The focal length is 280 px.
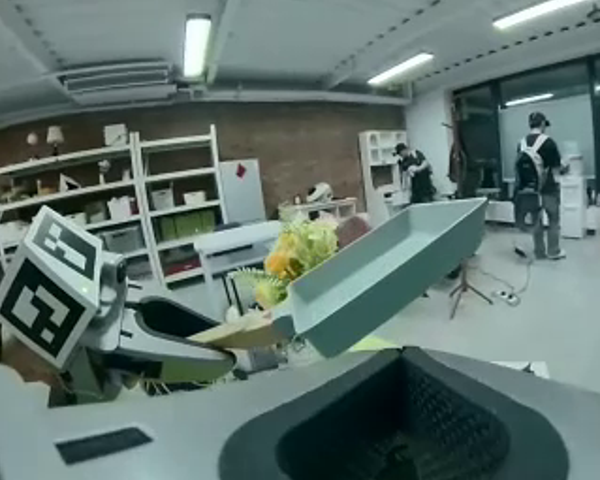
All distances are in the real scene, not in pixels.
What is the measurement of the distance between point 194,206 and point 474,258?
349.6 centimetres

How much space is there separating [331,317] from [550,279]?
9.161ft

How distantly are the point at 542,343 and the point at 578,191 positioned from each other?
2.580 metres

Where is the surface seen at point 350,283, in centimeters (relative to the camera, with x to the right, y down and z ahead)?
(6.3, 5.6, 36.1)

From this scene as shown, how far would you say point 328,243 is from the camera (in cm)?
44.0

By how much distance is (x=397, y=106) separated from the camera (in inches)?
196.87

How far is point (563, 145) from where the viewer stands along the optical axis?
8.517 feet

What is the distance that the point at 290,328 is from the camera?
0.870 feet

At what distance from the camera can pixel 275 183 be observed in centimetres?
460.8

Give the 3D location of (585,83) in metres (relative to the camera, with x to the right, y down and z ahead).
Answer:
(3.713, -2.140, 2.178)

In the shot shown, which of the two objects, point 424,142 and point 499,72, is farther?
point 424,142

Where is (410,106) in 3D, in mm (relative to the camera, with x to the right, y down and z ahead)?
(2073, -2669, 4936)

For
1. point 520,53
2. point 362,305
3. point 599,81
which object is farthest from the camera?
point 520,53

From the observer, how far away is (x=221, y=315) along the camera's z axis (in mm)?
2252

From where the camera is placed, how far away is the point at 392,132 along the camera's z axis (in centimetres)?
494.2

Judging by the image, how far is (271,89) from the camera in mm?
4175

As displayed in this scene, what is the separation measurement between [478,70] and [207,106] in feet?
14.117

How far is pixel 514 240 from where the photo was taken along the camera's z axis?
3.055 meters

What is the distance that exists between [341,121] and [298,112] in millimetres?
795

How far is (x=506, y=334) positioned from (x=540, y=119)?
2.225 metres

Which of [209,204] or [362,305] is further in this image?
[209,204]

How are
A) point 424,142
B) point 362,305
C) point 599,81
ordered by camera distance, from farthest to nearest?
point 424,142, point 599,81, point 362,305

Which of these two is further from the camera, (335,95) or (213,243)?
(335,95)
